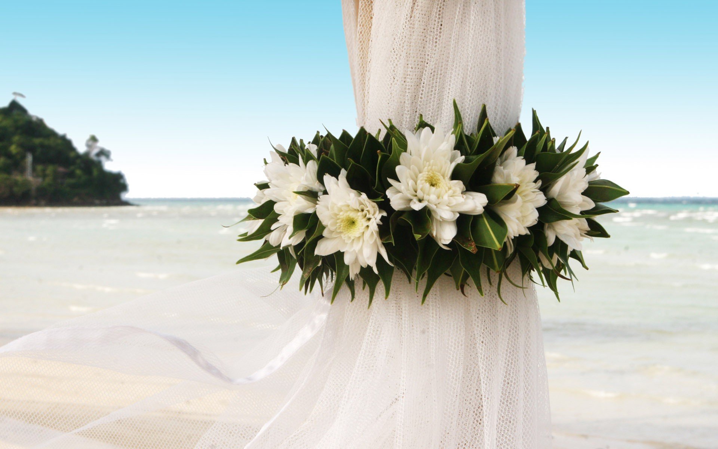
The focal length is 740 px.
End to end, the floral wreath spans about 372 millimetres.
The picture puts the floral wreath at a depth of 699 millimetres.
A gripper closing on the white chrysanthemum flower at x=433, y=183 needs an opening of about 105 millimetres.
